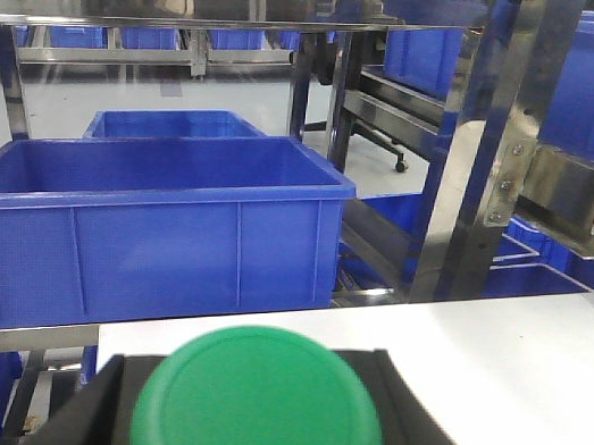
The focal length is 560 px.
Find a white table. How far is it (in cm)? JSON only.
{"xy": [512, 363], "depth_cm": 60.7}
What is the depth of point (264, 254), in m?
0.696
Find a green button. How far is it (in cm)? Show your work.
Position in the image: (257, 431)
Endpoints: (130, 435), (382, 435)
Span in pixels = 382 - 130 = 252 px
True span ≈ 3.7 cm
Depth = focal length * true span / span in pixels = 560 * 3.7 / 252 = 8.2 cm
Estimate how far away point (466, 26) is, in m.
0.589
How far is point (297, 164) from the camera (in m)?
0.895
